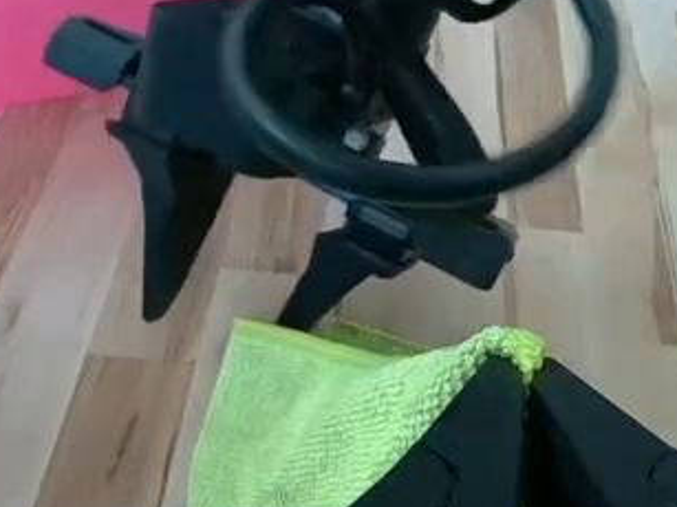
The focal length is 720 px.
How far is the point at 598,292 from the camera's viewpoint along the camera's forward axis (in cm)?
31.1

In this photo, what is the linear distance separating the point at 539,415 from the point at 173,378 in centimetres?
21.6

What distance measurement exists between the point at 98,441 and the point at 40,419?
22mm

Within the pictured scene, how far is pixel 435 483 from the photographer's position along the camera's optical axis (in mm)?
66

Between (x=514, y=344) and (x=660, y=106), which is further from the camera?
(x=660, y=106)

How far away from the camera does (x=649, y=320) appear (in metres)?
0.302

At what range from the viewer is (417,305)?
0.304 meters

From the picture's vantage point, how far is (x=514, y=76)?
396 millimetres

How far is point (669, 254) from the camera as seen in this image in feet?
1.067

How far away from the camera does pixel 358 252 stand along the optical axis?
0.260m

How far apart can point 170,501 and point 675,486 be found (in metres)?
0.219

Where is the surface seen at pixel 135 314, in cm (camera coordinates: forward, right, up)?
(29.8, -7.7, -2.4)

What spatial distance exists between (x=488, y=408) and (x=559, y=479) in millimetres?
11

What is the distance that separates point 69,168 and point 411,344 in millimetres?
172

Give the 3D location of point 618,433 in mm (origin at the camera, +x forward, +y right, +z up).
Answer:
(74, 31, -20)

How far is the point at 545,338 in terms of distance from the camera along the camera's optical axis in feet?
0.968

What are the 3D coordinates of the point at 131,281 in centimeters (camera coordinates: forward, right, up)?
(30.7, -8.1, -1.1)

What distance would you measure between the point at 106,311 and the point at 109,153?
86 mm

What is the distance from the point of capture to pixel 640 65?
1.337 feet
